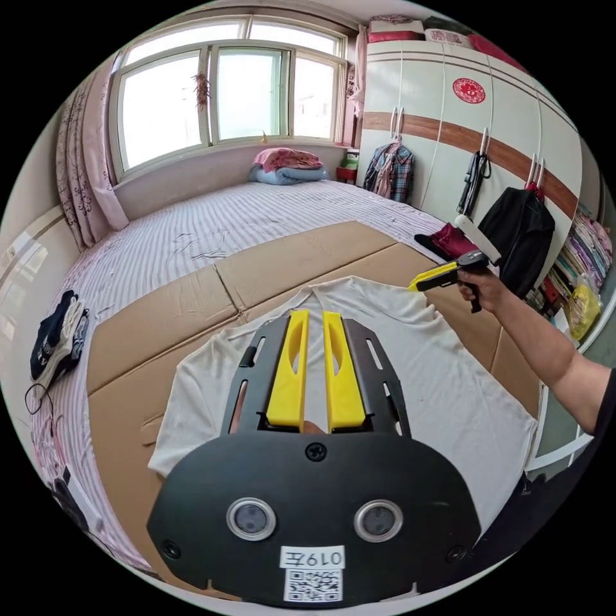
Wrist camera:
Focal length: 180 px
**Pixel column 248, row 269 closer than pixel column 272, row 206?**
Yes.

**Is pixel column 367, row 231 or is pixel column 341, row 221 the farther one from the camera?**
Pixel column 341, row 221.

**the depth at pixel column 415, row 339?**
0.437 m.

